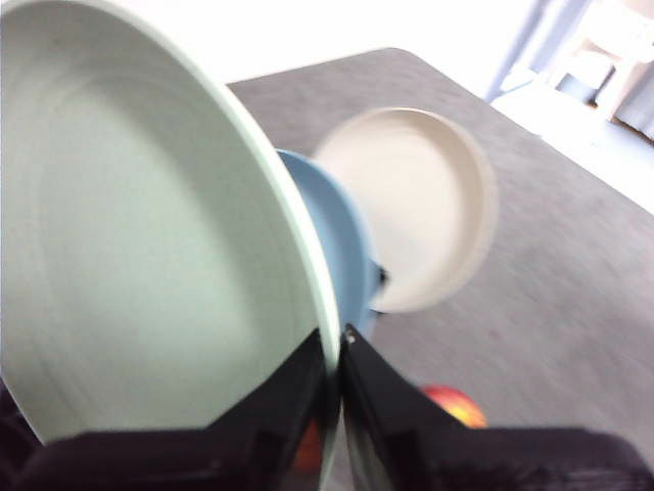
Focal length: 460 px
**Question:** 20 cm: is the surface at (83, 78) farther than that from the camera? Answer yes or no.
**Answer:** no

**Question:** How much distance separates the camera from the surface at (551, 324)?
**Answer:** approx. 55.0 cm

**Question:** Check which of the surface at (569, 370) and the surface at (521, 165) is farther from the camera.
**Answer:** the surface at (521, 165)

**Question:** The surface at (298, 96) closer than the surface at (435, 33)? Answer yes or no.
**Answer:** yes

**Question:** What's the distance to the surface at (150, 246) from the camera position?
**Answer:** approx. 16.6 cm

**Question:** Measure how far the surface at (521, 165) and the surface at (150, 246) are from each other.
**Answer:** approx. 73.0 cm

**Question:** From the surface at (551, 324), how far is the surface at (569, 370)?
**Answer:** approx. 5.9 cm

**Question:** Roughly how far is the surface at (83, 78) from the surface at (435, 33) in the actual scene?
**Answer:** approx. 105.1 cm

